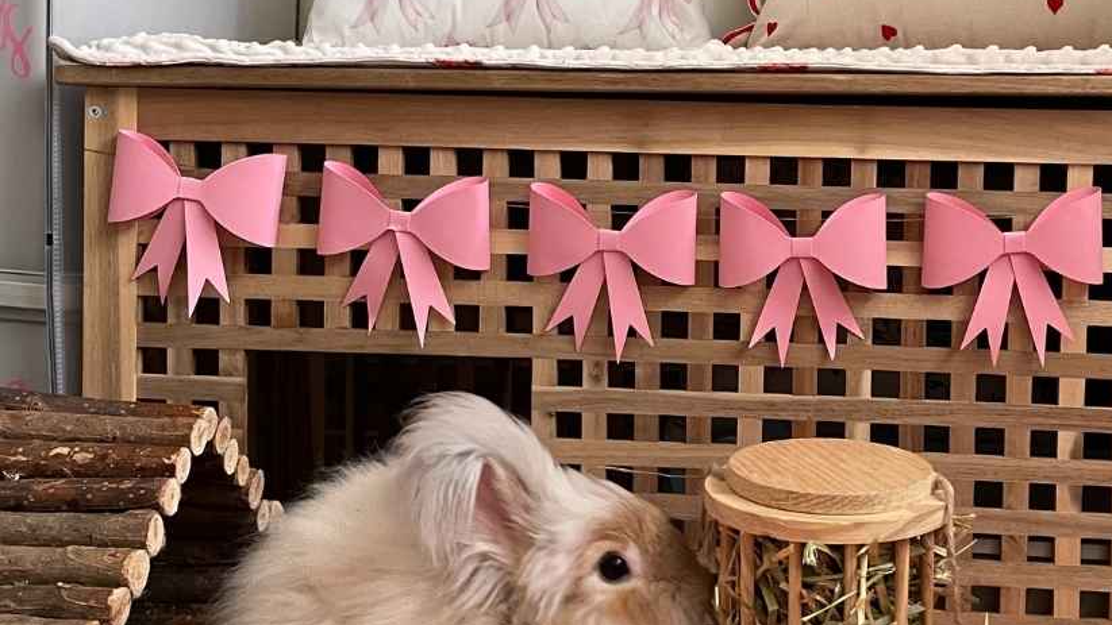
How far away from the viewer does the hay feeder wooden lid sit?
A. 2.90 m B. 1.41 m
B
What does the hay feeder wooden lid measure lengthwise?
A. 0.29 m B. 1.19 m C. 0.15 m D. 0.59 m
C
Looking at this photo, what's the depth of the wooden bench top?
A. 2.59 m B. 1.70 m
B
